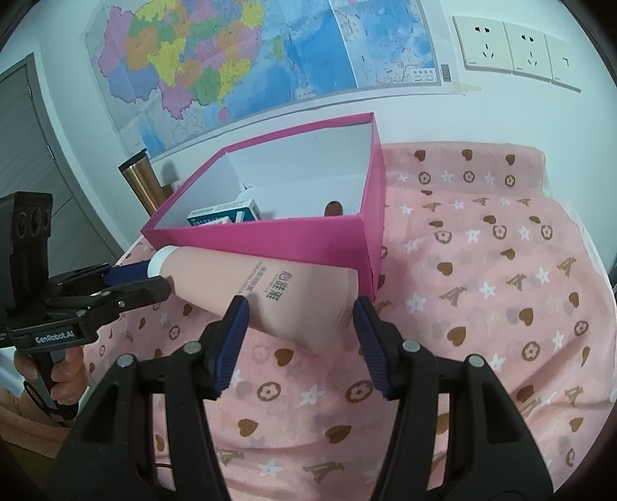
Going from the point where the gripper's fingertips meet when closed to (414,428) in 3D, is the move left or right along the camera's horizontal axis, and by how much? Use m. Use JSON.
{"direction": "right", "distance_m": 0.027}

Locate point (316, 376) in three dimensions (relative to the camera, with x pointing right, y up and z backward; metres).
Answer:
(0.014, -0.110, -0.174)

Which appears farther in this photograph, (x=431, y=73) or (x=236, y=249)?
(x=431, y=73)

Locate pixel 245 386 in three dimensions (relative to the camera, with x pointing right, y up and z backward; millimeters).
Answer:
(-49, -129, -182)

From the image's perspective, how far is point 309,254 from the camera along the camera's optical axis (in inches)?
7.17

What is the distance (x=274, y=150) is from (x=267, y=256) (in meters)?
0.250

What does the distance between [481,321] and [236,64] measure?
1.636 ft

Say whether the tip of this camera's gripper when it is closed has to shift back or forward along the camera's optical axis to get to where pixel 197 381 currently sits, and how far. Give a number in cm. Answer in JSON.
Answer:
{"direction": "back", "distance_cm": 7.0}

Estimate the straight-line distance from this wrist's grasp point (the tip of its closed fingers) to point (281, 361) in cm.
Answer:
9.6

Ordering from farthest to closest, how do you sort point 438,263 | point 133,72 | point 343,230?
1. point 133,72
2. point 438,263
3. point 343,230

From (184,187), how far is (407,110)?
14.28 inches

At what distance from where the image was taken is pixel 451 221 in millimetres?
248

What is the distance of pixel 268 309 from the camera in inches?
4.48

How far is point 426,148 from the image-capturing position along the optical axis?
299 mm

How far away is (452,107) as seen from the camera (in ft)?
0.825

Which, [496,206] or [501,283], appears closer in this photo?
[501,283]

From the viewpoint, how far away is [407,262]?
0.228 m

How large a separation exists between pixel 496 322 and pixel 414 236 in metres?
0.135

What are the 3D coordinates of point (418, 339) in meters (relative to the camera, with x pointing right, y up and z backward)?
(0.097, -0.079, -0.167)

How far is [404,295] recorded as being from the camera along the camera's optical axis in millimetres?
203

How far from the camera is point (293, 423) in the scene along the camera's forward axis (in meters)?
0.146

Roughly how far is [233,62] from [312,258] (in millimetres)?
382

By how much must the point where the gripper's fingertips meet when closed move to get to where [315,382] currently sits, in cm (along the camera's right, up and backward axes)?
(1.2, -7.7, -4.1)

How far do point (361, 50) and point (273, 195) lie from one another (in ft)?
0.927

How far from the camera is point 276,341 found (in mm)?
212

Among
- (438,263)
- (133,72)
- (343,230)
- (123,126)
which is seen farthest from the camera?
(123,126)
